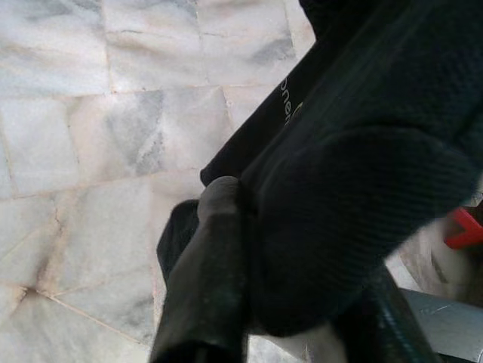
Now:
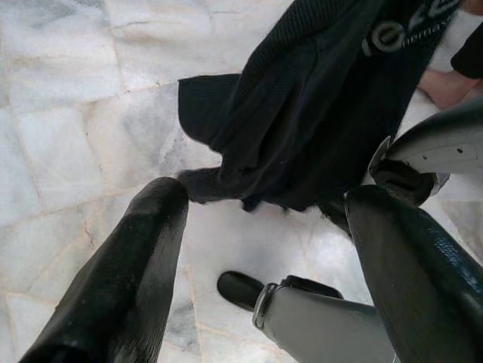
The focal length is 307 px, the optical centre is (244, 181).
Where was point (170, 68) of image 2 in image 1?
[157, 76]
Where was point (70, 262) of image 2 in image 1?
[35, 247]
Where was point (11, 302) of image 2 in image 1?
out of view
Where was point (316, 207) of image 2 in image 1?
hidden
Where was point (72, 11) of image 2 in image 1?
[68, 11]
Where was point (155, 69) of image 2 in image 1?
[142, 75]
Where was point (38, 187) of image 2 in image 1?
[12, 171]
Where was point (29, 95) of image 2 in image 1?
[15, 82]
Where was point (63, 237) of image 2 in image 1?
[32, 222]
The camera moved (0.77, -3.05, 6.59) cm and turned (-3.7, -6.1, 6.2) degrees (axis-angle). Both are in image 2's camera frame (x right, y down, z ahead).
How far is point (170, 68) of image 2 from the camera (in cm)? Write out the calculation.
Match in image 1: (157, 76)
Lens distortion: small
Without the rotation = (157, 76) rotated by (3.7, 6.1, -6.2) degrees = (178, 65)
Disparity in x = 178 − 170 = 8 px, too small to triangulate
Depth ≈ 82.9 cm
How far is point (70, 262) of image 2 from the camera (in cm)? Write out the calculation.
Match in image 1: (35, 247)
Lens distortion: small
Without the rotation = (35, 247) rotated by (3.7, 6.1, -6.2) degrees = (89, 242)
Disparity in y = 242 − 262 = -20 px
Pixels from centre = 242 − 181 = 61 px
Depth = (focal length × move down − pixels from centre × move ahead) / disparity = (307 × (-3.05) − 61 × 6.59) / (-20) = (-936.35 − 401.99) / (-20) = -1338.34 / (-20) = 66.9 cm
